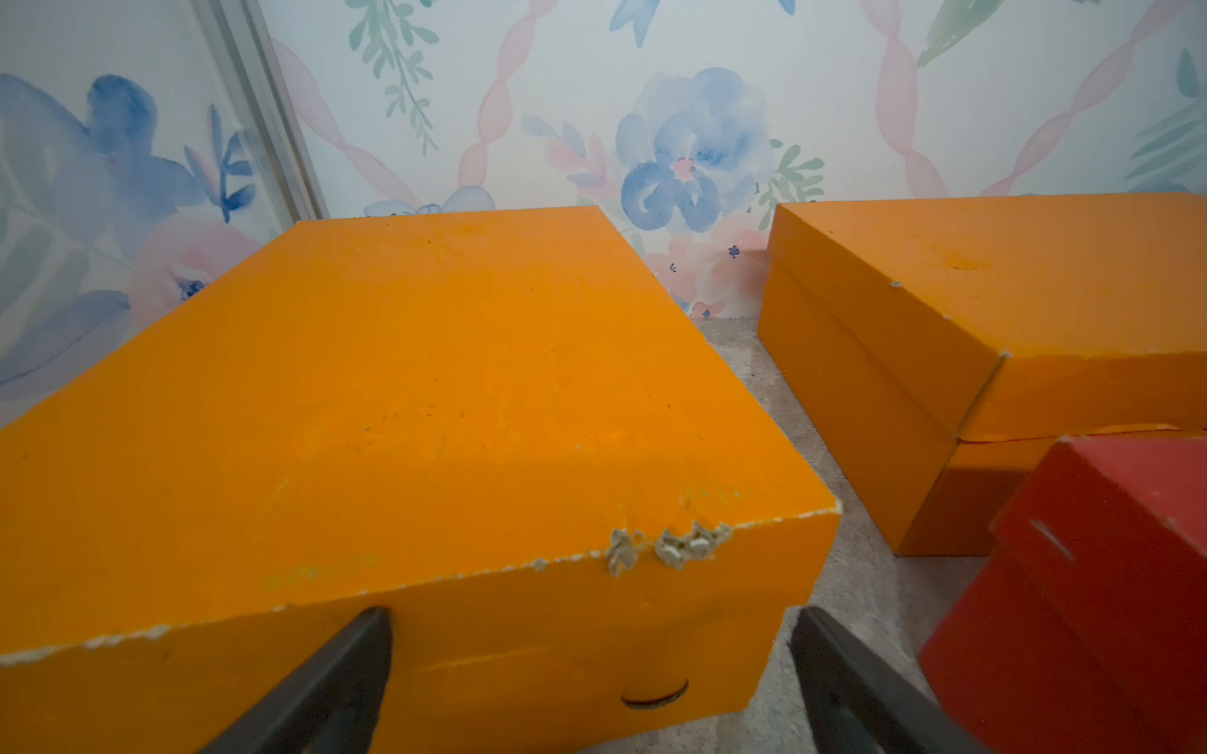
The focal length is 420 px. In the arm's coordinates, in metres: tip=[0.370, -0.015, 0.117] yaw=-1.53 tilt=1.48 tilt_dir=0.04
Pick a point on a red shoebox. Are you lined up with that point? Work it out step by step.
Red shoebox: at (1062, 661)
Where the gripper would land if lowered vertically: (595, 623)
Offset right in the image ≈ 0.135 m
Offset up in the image ≈ 0.009 m, after correcting for the viewing angle (in raw pixels, the point is below the landing spot)
Image right, in the arm's axes = (cos(yaw), sin(yaw)) = (cos(-1.53), sin(-1.53)) = (0.041, -0.999)
Image up, in the arm's axes = (-sin(yaw), cos(yaw)) = (0.999, 0.041)
Move = offset right · image right + offset up · image up = 0.135 · (0.041, -0.999) + 0.009 · (0.999, 0.041) = (0.015, -0.134) m
New position = tip + move = (0.370, -0.015) + (0.015, -0.134) = (0.385, -0.149) m
Length of the move = √(0.015² + (-0.134)²) = 0.135 m
Lined up (within 0.02 m)? 0.135 ≥ 0.02, so no
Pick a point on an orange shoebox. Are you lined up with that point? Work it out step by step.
Orange shoebox: at (970, 328)
Where the gripper would land if lowered vertically: (595, 623)
Offset right in the image ≈ 0.156 m
Offset up in the image ≈ 0.104 m
Image right, in the arm's axes = (cos(yaw), sin(yaw)) = (cos(-1.53), sin(-1.53)) = (0.041, -0.999)
Image up, in the arm's axes = (-sin(yaw), cos(yaw)) = (0.999, 0.041)
Move = offset right · image right + offset up · image up = 0.156 · (0.041, -0.999) + 0.104 · (0.999, 0.041) = (0.110, -0.152) m
New position = tip + move = (0.370, -0.015) + (0.110, -0.152) = (0.480, -0.167) m
Length of the move = √(0.110² + (-0.152)²) = 0.188 m
Lined up (within 0.02 m)? 0.188 ≥ 0.02, so no
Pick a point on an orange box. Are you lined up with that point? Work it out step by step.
Orange box: at (412, 422)
Where the gripper would land if lowered vertically: (595, 623)
Offset right in the image ≈ -0.059 m
Offset up in the image ≈ 0.057 m
Image right, in the arm's axes = (cos(yaw), sin(yaw)) = (cos(-1.53), sin(-1.53)) = (0.041, -0.999)
Image up, in the arm's axes = (-sin(yaw), cos(yaw)) = (0.999, 0.041)
Move = offset right · image right + offset up · image up = -0.059 · (0.041, -0.999) + 0.057 · (0.999, 0.041) = (0.055, 0.061) m
New position = tip + move = (0.370, -0.015) + (0.055, 0.061) = (0.425, 0.046) m
Length of the move = √(0.055² + 0.061²) = 0.082 m
Lined up (within 0.02 m)? 0.082 ≥ 0.02, so no
